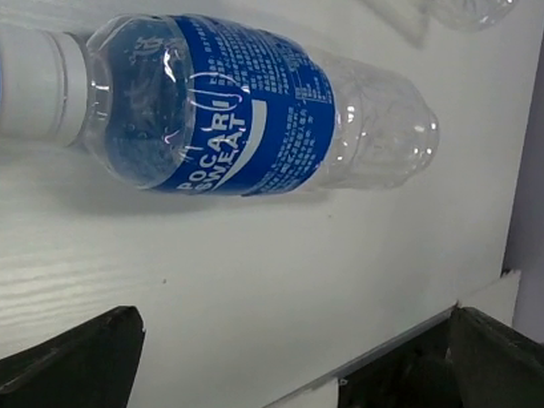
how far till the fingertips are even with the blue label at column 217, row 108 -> 2.1 inches
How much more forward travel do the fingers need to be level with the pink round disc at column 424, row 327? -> not in view
